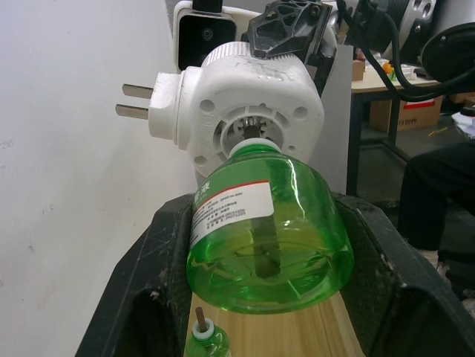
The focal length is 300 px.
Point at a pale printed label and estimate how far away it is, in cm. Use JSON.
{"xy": [248, 201], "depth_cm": 7.3}
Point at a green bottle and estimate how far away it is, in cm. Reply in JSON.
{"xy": [271, 252], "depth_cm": 7.3}
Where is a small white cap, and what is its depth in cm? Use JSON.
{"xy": [256, 140], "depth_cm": 10.5}
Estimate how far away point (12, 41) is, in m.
0.224
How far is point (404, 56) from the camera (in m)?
0.263
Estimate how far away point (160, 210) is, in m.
0.077
